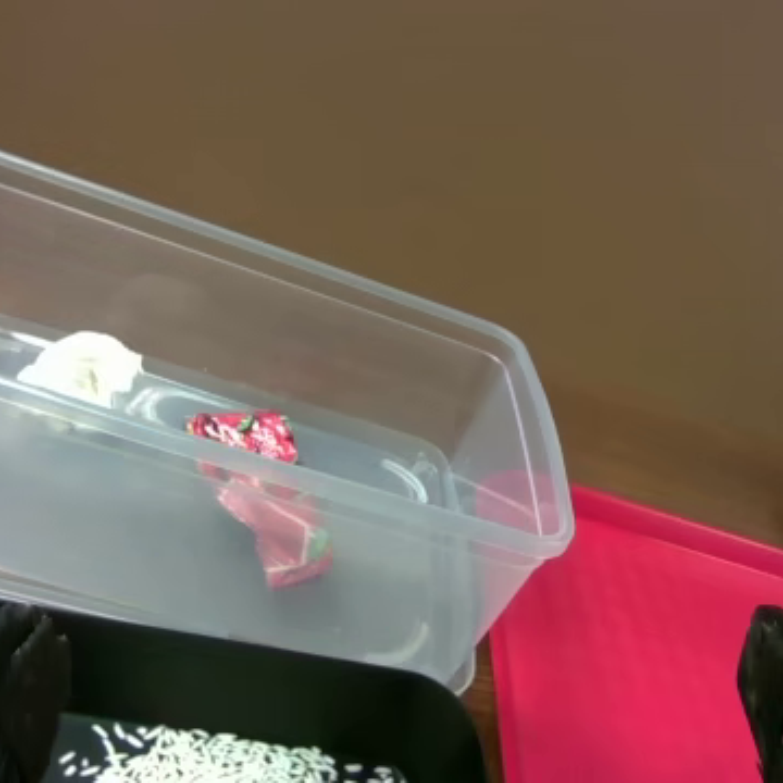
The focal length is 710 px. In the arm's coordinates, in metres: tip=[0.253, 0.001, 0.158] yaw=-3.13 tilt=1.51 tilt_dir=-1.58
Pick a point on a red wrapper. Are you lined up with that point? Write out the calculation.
Red wrapper: pixel (268, 507)
Going straight down, the gripper lands: below the picture
Error right in the picture ≈ -0.017 m
Error up in the picture ≈ 0.122 m
Picture right, in the arm's axes = (cos(yaw), sin(yaw)) = (cos(-3.13), sin(-3.13)) = (-1.000, -0.012)
Picture up, in the arm's axes = (-sin(yaw), cos(yaw)) = (0.012, -1.000)
Move = error right × picture right + error up × picture up = -0.017 × (-1.000, -0.012) + 0.122 × (0.012, -1.000) = (0.018, -0.122) m
Target = tip + move = (0.253, 0.001) + (0.018, -0.122) = (0.271, -0.121) m
Length of the move = √(0.018² + (-0.122)²) = 0.123 m
Lined up (within 0.02 m)? 0.123 ≥ 0.02, so no
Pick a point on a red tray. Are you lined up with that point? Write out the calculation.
Red tray: pixel (616, 634)
Going straight down, the gripper lands: below the picture
Error right in the picture ≈ 0.180 m
Error up in the picture ≈ 0.195 m
Picture right, in the arm's axes = (cos(yaw), sin(yaw)) = (cos(-3.13), sin(-3.13)) = (-1.000, -0.012)
Picture up, in the arm's axes = (-sin(yaw), cos(yaw)) = (0.012, -1.000)
Move = error right × picture right + error up × picture up = 0.180 × (-1.000, -0.012) + 0.195 × (0.012, -1.000) = (-0.178, -0.197) m
Target = tip + move = (0.253, 0.001) + (-0.178, -0.197) = (0.075, -0.196) m
Length of the move = √((-0.178)² + (-0.197)²) = 0.266 m
Lined up (within 0.02 m)? 0.266 ≥ 0.02, so no
